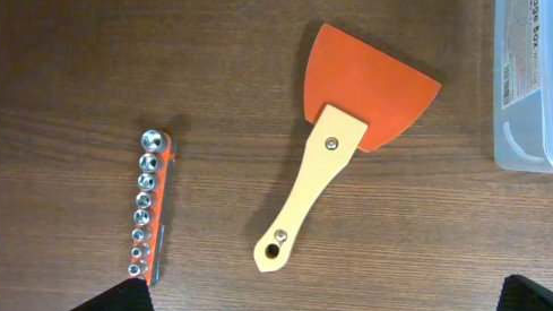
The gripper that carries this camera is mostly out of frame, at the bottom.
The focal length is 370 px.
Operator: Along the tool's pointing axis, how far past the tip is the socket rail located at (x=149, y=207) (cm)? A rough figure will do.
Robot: 16
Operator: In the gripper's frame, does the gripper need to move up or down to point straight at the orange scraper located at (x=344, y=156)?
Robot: down
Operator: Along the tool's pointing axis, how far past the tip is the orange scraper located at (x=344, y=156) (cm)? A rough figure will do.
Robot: 17
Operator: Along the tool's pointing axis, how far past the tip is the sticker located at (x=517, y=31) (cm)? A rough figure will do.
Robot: 17
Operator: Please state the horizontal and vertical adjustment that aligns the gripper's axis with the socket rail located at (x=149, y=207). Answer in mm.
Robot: 131 left / 73 down
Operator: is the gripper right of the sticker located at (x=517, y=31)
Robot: No.
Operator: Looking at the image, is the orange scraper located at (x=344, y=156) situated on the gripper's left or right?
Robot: right
